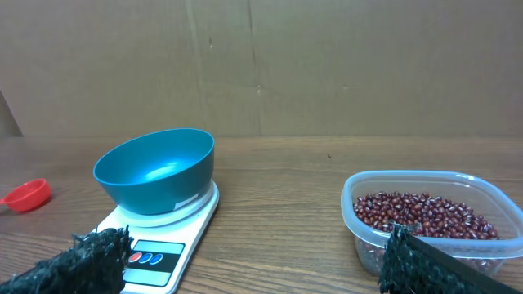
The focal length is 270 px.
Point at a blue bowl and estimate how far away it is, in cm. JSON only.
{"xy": [153, 171], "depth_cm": 44.1}
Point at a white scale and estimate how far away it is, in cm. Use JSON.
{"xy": [167, 233], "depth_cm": 34.1}
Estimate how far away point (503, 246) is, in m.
0.214
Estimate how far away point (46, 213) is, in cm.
45.0
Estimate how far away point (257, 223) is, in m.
0.375
